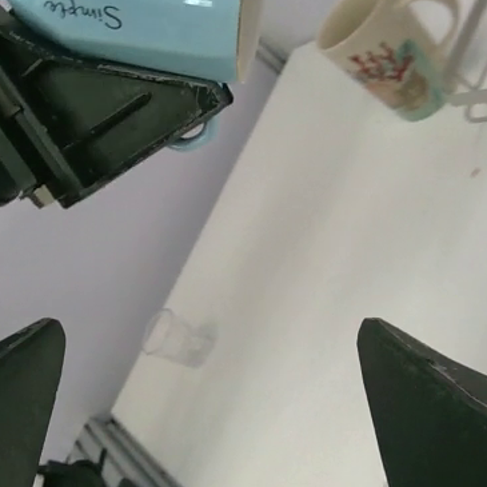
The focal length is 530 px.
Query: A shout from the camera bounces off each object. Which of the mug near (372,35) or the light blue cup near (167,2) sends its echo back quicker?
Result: The light blue cup
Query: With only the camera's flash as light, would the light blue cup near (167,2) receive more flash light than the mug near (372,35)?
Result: Yes
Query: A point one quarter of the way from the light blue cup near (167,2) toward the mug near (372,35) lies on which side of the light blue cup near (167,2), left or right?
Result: Right
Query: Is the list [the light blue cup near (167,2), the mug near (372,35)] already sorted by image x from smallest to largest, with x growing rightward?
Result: Yes
